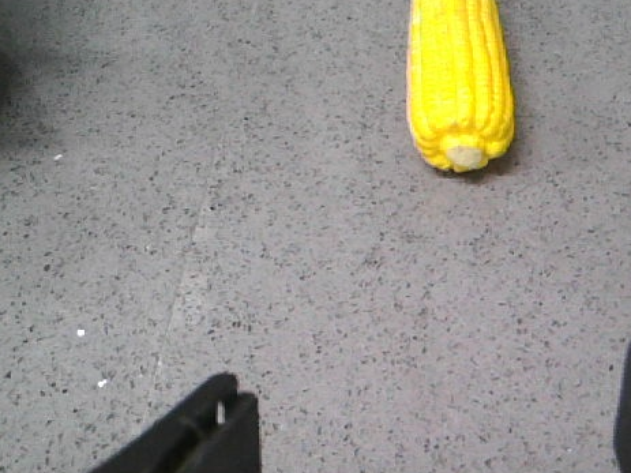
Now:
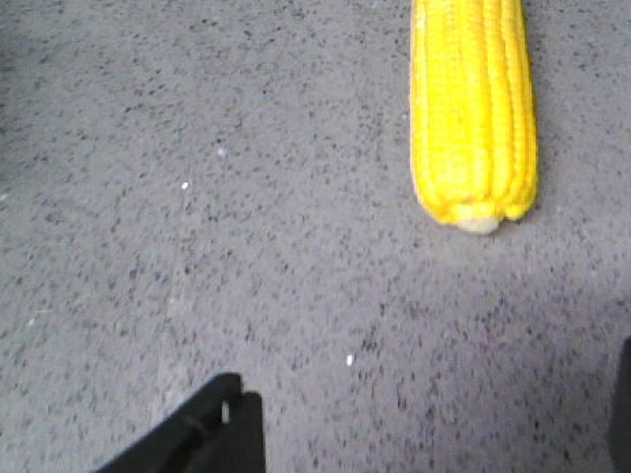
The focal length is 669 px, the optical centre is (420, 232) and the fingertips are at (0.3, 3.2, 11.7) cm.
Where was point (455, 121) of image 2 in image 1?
[444, 70]
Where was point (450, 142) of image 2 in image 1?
[439, 84]
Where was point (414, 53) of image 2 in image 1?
[411, 40]
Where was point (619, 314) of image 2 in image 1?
[590, 239]
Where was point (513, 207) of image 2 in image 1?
[493, 143]
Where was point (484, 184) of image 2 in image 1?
[468, 112]
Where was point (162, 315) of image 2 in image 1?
[189, 240]
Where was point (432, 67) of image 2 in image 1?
[425, 41]
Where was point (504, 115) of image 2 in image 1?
[484, 67]
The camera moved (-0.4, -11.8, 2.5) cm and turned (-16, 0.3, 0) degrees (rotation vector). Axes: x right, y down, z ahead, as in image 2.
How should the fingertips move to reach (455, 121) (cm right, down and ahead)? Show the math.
Match in image 1: (444, 70)
Lens distortion: small
Corrected for the turn = (444, 70) rotated by (16, -0.3, 0) degrees = (443, -148)
Parallax in y = -148 - 121 = -269 px
Pixels from centre = -148 - 232 = -380 px
Depth = (focal length · move down - pixels from centre · move ahead) / parallax = (669 · (-11.8) - (-380) · 2.5) / (-269) = (-7894.2 - (-950)) / (-269) = -6944.2 / (-269) = 25.8 cm
Right of the camera = (x - centre x) · depth / focal length = (455 - 420) · 25.8 / 669 = 1.3 cm
Down from the camera = (y - centre y) · depth / focal length = (121 - 232) · 25.8 / 669 = -4.3 cm
Offset = (right, down, depth) - fingertips = (1.3, -4.3, 25.8) - (0.3, 3.2, 11.7) = (1.0, -7.5, 14.1) cm
Between the fingers? no
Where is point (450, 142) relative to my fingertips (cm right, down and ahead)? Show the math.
Match in image 1: (439, 84)
Lens distortion: small
Corrected for the turn = (439, 84) rotated by (16, -0.3, 0) degrees = (437, -131)
Parallax in y = -131 - 142 = -273 px
Pixels from centre = -131 - 232 = -363 px
Depth = (focal length · move down - pixels from centre · move ahead) / parallax = (669 · (-11.8) - (-363) · 2.5) / (-273) = (-7894.2 - (-907.5)) / (-273) = -6986.7 / (-273) = 25.6 cm
Right of the camera = (x - centre x) · depth / focal length = (450 - 420) · 25.6 / 669 = 1.1 cm
Down from the camera = (y - centre y) · depth / focal length = (142 - 232) · 25.6 / 669 = -3.4 cm
Offset = (right, down, depth) - fingertips = (1.1, -3.4, 25.6) - (0.3, 3.2, 11.7) = (0.8, -6.6, 13.9) cm
Between the fingers? no
